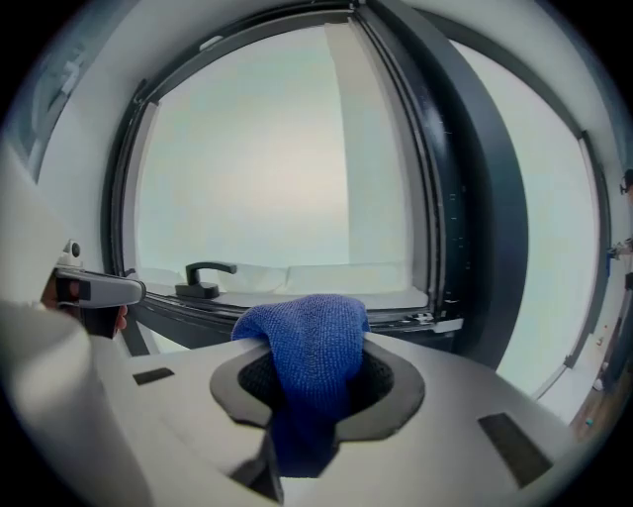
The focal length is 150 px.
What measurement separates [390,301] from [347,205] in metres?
0.15

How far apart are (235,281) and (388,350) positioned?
260 mm

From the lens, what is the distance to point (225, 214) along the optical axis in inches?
9.49

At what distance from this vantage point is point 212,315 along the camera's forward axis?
206mm

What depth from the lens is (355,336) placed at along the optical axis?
2.71 inches

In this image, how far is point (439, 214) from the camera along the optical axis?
0.429ft

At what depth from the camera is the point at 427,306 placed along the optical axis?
153 mm

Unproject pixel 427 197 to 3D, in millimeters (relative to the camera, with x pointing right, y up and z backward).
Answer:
(126, 65, -143)

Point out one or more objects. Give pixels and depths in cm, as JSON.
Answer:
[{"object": "blue cloth", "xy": [316, 337], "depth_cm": 6.7}]

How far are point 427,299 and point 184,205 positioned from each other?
0.46 m

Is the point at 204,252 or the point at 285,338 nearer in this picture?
the point at 285,338

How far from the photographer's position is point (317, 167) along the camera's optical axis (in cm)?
21.4

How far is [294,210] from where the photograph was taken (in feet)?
0.74

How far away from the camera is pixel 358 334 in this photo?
0.07 m

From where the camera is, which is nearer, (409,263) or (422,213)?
(422,213)

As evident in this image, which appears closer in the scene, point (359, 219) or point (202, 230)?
point (359, 219)

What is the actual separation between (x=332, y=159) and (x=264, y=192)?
12.1 centimetres

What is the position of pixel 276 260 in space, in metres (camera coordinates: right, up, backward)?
(-0.067, -0.011, -0.237)
